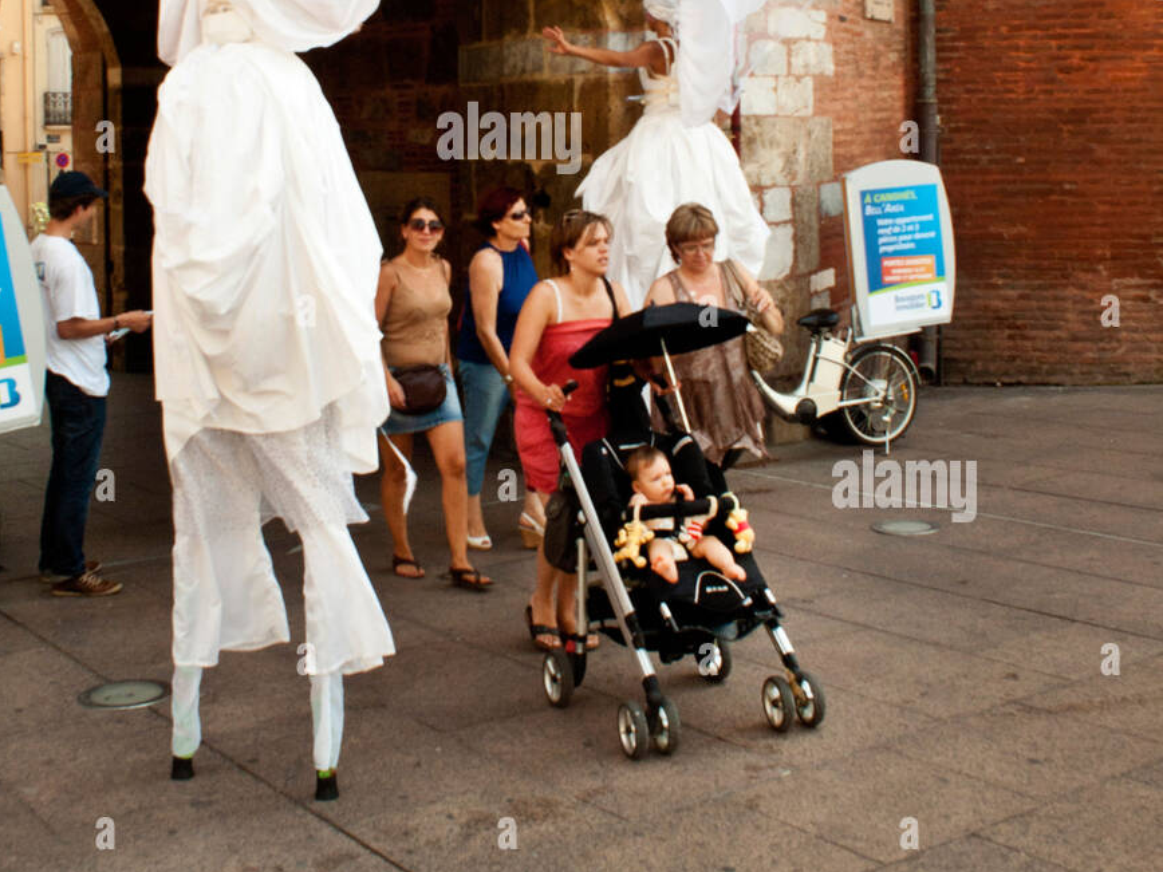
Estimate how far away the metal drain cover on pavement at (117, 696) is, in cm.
529.7
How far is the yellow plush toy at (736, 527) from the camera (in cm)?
496.1
